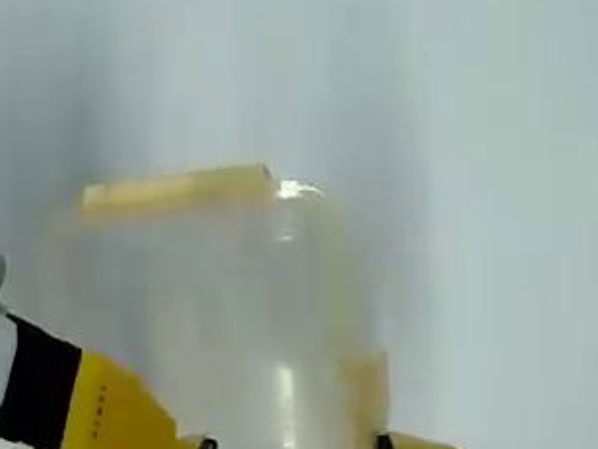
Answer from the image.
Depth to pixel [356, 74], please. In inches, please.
7.8 in
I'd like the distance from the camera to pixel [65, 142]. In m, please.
0.202 m
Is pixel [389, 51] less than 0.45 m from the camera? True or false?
True
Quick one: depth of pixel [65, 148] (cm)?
20.1 cm
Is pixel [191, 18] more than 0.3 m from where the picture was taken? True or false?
False
